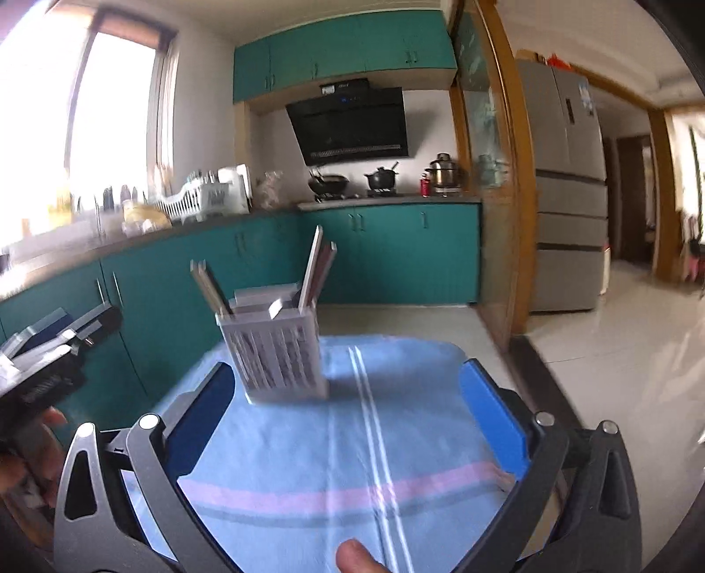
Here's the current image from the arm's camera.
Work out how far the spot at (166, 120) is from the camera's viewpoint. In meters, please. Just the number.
1.20

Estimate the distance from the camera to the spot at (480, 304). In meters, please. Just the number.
1.78

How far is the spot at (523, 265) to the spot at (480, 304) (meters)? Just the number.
0.66

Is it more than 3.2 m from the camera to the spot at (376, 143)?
nope

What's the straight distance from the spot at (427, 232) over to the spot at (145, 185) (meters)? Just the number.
1.84

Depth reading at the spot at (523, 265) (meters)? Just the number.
1.17

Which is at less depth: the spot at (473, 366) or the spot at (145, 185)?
spot at (473, 366)

